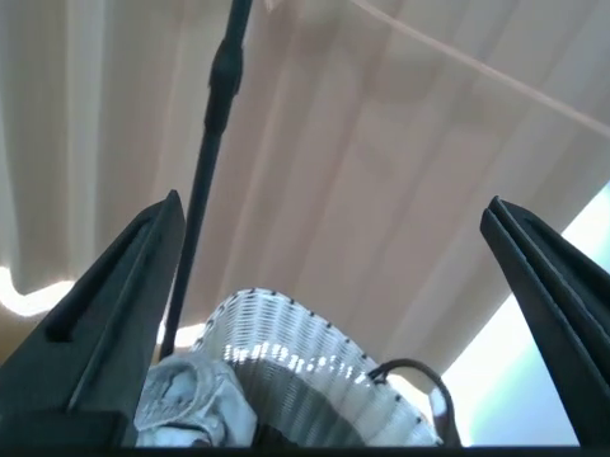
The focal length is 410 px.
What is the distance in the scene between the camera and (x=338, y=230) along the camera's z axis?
983 millimetres

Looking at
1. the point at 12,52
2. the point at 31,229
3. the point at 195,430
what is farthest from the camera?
the point at 31,229

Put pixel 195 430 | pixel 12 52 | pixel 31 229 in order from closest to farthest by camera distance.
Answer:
pixel 195 430 < pixel 12 52 < pixel 31 229

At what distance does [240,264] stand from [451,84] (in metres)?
0.615

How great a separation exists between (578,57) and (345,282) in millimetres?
692

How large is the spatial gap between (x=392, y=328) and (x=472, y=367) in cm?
24.8

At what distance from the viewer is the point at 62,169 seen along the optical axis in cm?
81.9

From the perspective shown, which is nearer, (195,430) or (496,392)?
(195,430)

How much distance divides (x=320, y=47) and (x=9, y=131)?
586 millimetres

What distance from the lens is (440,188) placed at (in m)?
0.936

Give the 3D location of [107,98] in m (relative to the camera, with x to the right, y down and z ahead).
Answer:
(-0.360, -0.237, 0.747)

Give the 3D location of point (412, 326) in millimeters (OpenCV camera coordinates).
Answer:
(293, 271, 1133)

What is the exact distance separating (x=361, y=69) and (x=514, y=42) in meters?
0.277

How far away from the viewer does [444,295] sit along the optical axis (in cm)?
109.7

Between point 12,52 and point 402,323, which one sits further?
point 402,323

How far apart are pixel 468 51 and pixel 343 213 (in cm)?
41.2

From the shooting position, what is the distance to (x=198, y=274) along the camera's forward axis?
3.350 ft

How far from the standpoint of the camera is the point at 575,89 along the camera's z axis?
2.565ft

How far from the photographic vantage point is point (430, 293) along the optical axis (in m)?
1.098

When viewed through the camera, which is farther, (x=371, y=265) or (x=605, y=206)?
(x=371, y=265)

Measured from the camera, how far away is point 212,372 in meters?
0.427

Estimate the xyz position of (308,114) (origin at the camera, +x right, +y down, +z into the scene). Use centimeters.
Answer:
(0.5, -22.0, 80.2)

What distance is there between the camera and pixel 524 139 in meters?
0.856
